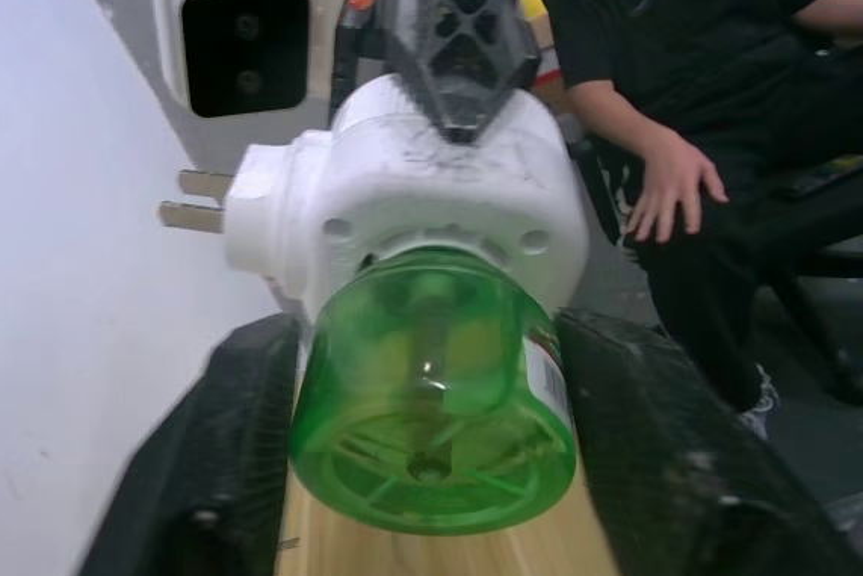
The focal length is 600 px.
### which one is more distant the bottle at (434,398) or the seated person at (682,161)
the seated person

### Grasp planning: width of the bottle at (434,398)?
~3.6 cm

